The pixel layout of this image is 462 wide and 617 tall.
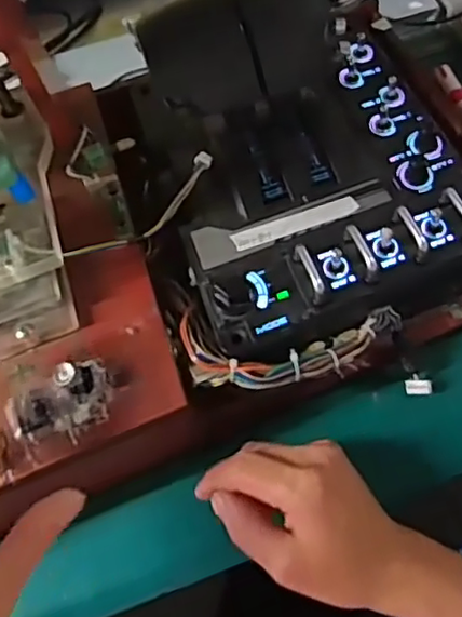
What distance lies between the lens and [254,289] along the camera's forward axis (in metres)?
0.36

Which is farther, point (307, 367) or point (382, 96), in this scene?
point (382, 96)

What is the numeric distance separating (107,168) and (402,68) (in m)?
0.22

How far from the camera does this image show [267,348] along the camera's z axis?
0.36m

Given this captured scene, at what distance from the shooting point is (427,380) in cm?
39.1

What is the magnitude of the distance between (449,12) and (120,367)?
409mm

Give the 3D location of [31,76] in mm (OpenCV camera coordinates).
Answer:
(-110, -131, 350)

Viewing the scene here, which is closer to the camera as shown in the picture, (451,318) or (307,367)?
(307,367)

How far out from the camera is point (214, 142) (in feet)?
1.35

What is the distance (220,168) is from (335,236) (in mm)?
89

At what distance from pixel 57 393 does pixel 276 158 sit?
183 mm

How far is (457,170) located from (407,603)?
0.23 meters

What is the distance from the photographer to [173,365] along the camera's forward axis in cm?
35.0

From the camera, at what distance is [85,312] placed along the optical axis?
37.3cm

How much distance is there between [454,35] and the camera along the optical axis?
50.7 centimetres

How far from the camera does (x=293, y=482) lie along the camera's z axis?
0.32m

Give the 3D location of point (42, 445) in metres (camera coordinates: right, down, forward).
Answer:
(-0.089, 0.062, 0.346)

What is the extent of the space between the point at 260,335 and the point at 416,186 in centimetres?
13.3

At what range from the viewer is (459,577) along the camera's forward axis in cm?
34.9

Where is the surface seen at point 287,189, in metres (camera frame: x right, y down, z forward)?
(0.036, -0.076, 0.390)
